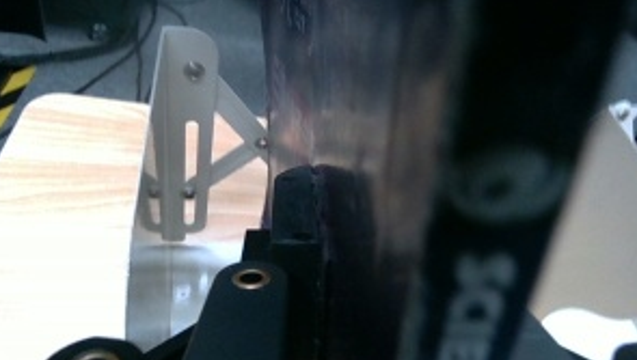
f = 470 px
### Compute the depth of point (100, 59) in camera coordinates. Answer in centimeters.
Looks like 133.3cm.

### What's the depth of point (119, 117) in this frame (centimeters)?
38.4cm, roughly.

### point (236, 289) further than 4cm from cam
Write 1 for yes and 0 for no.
1

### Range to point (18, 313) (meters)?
0.266m.

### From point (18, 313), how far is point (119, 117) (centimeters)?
Roughly 17.8cm.

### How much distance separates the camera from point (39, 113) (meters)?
The camera is 0.366m from point (39, 113).

